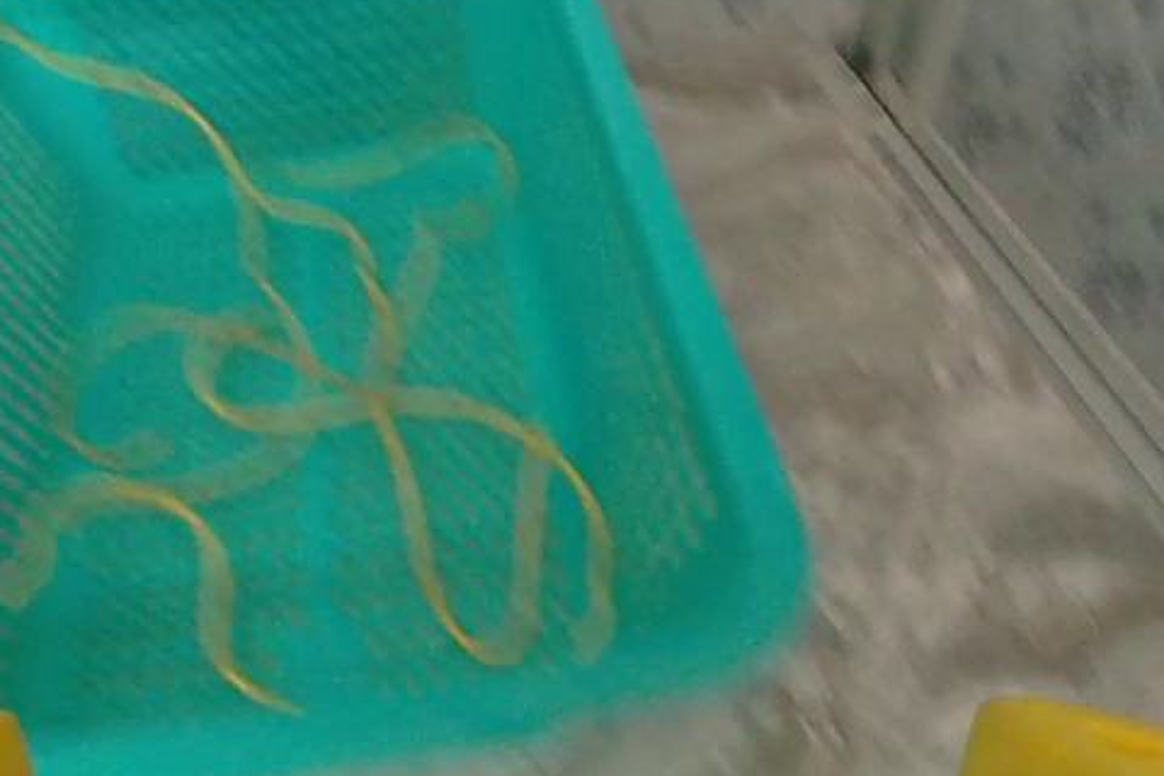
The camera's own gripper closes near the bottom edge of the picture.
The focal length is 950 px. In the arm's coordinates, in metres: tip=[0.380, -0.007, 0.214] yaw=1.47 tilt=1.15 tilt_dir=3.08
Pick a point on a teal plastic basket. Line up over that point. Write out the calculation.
Teal plastic basket: at (25, 204)
Spot straight below the gripper: below the image
Gap right in the image ≈ -0.201 m
Gap up in the image ≈ 0.279 m
Image right, in the arm's axes = (cos(yaw), sin(yaw)) = (cos(1.47), sin(1.47)) = (0.101, 0.995)
Image up, in the arm's axes = (-sin(yaw), cos(yaw)) = (-0.995, 0.101)
Move = gap right × image right + gap up × image up = -0.201 × (0.101, 0.995) + 0.279 × (-0.995, 0.101) = (-0.298, -0.172) m
New position = tip + move = (0.380, -0.007) + (-0.298, -0.172) = (0.082, -0.179) m
Length of the move = √((-0.298)² + (-0.172)²) = 0.344 m
Lined up already (within 0.02 m)? 0.344 ≥ 0.02, so no
